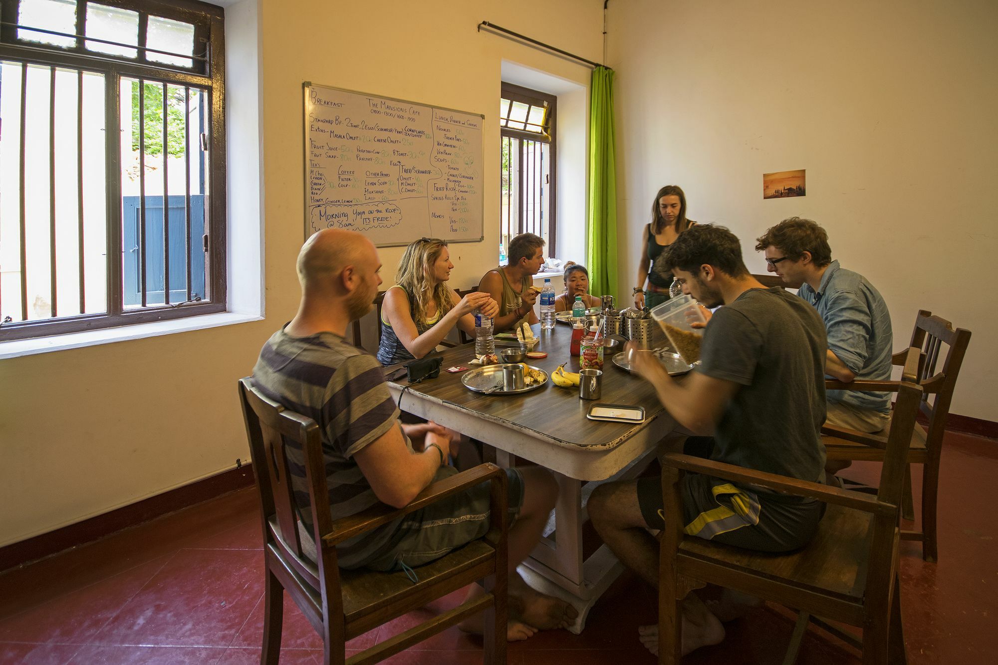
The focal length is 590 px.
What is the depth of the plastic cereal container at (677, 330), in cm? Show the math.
Edge pixels: (660, 304), (699, 360)
True size ≈ 21.6 cm
Size in pixels = √((699 - 660)² + (360 - 304)²) = 68 px
Distance from the camera = focal length · true size / size in pixels = 590 · 21.6 / 68 = 187.4 cm
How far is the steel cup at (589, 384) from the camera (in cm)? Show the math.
Edge pixels: (590, 368), (590, 399)
True size ≈ 9.7 cm
Size in pixels = 399 - 368 = 31 px
Distance from the camera = focal length · true size / size in pixels = 590 · 9.7 / 31 = 184.6 cm
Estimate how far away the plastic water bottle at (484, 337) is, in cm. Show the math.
Edge pixels: (481, 312), (481, 356)
True size ≈ 17.7 cm
Size in pixels = 356 - 312 = 44 px
Distance from the camera = focal length · true size / size in pixels = 590 · 17.7 / 44 = 237.3 cm
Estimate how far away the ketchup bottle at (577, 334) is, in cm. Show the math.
Edge pixels: (580, 317), (575, 356)
True size ≈ 16.0 cm
Size in pixels = √((580 - 575)² + (356 - 317)²) = 39 px
Distance from the camera = focal length · true size / size in pixels = 590 · 16.0 / 39 = 242.1 cm
